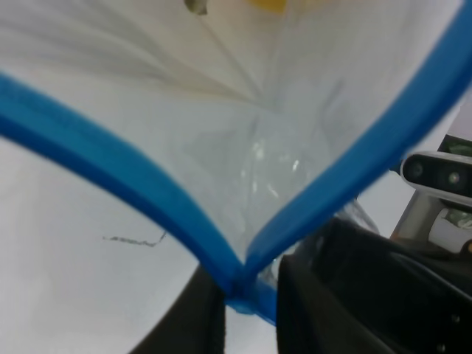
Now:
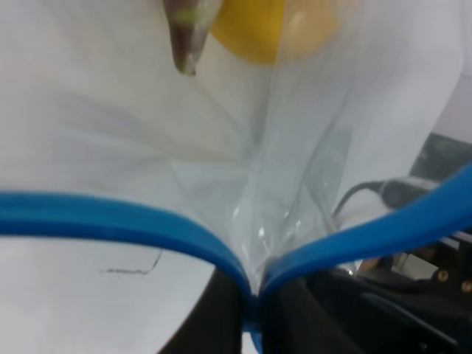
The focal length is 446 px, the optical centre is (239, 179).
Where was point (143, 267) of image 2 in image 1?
[149, 239]
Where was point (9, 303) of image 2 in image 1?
[5, 267]
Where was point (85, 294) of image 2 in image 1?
[88, 264]
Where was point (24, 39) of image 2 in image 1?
out of view
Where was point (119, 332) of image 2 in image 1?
[125, 309]
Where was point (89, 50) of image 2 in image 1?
out of view
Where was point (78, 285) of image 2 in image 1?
[81, 253]
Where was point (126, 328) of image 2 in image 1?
[132, 305]
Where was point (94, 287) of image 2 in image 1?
[97, 257]
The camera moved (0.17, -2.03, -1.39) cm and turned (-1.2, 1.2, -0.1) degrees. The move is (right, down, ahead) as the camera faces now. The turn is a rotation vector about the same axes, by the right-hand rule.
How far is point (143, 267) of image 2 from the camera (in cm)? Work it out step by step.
In image 1: (149, 239)
Lens distortion: small
Corrected for the turn = (149, 239) rotated by (1.2, -1.2, 0.1) degrees = (139, 230)
Shift in y = 230 - 267 = -37 px
Pixels from centre = 230 - 179 = 51 px
Depth = (focal length * move down - pixels from centre * move ahead) / shift = (446 * (-2.03) - 51 * (-1.39)) / (-37) = (-905.38 - (-70.89)) / (-37) = -834.49 / (-37) = 22.6 cm
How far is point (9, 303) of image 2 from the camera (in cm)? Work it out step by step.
In image 1: (5, 267)
Lens distortion: small
Corrected for the turn = (5, 267) rotated by (1.2, -1.2, 0.1) degrees = (-6, 258)
Shift in y = 258 - 303 = -45 px
Pixels from centre = 258 - 179 = 79 px
Depth = (focal length * move down - pixels from centre * move ahead) / shift = (446 * (-2.03) - 79 * (-1.39)) / (-45) = (-905.38 - (-109.81)) / (-45) = -795.57 / (-45) = 17.7 cm
